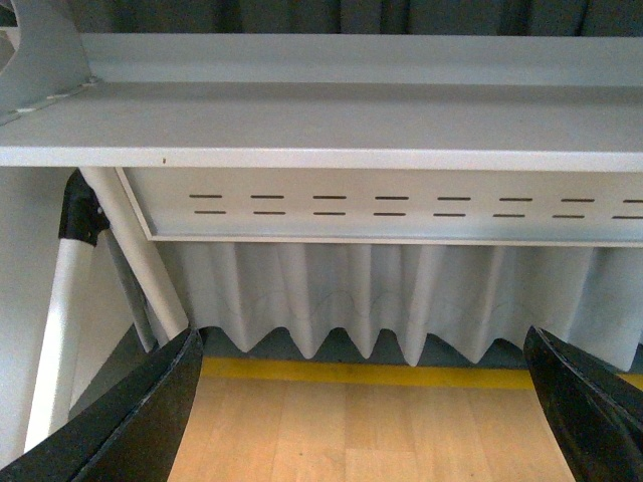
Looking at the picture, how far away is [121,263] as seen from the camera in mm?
676

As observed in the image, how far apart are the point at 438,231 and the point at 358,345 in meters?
0.301

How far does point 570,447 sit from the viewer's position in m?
0.083

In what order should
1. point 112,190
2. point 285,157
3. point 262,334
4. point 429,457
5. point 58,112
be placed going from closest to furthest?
point 285,157, point 58,112, point 112,190, point 429,457, point 262,334

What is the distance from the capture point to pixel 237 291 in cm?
72.0

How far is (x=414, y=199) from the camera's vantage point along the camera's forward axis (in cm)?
56.5

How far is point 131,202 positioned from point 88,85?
0.159 m

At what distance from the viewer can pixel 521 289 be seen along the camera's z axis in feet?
2.369

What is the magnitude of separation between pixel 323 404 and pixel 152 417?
0.701 m

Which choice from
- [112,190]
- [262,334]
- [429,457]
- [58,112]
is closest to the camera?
[58,112]

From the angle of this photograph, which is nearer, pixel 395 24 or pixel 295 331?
pixel 395 24

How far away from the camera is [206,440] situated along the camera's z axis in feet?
2.220

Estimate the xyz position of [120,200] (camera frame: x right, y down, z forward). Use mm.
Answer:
(-272, -63, 540)

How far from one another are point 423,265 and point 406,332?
0.160 metres

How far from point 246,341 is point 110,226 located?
33.7cm

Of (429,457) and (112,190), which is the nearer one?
(112,190)

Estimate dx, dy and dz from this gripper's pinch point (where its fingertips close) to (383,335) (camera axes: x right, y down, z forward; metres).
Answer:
(0.120, 0.163, 0.730)

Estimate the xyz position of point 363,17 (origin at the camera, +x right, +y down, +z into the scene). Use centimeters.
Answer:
(5.6, -30.3, 52.6)

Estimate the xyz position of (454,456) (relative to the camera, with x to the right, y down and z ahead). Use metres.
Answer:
(0.219, 0.344, 0.653)

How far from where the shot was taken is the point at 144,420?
74mm

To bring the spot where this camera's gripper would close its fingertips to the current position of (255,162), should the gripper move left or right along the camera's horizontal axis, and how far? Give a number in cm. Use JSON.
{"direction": "left", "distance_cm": 6.5}

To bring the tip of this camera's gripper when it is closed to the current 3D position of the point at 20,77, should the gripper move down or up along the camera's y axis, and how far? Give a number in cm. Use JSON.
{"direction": "up", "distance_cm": 19.4}

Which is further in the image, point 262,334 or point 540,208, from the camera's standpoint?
point 262,334

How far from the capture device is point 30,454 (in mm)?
63

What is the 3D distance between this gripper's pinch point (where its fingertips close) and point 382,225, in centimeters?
50.8

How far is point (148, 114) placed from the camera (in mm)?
435

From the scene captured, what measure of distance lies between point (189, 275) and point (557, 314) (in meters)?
0.652
